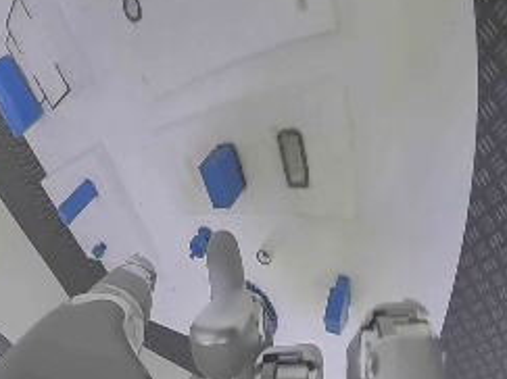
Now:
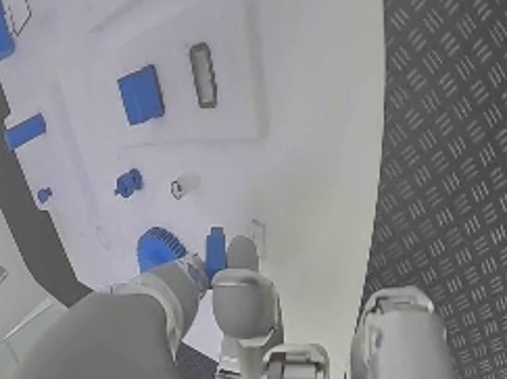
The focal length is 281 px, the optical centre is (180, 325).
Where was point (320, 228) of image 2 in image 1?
[406, 285]
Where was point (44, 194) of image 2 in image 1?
[99, 250]
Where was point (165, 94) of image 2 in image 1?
[247, 172]
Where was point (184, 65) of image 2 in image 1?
[271, 147]
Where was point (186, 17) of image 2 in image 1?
[271, 99]
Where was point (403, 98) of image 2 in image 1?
[485, 179]
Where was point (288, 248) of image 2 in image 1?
[375, 300]
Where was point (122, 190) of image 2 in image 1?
[196, 252]
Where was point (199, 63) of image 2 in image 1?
[288, 146]
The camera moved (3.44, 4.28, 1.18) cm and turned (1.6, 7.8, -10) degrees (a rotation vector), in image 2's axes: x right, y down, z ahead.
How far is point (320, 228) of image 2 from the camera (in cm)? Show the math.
Same point in image 1: (406, 285)
Lens distortion: too large to triangulate
Depth by eye ≈ 12.0 cm
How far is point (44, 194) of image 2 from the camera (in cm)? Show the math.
Same point in image 1: (99, 250)
Lens distortion: too large to triangulate
Depth by eye ≈ 27.5 cm
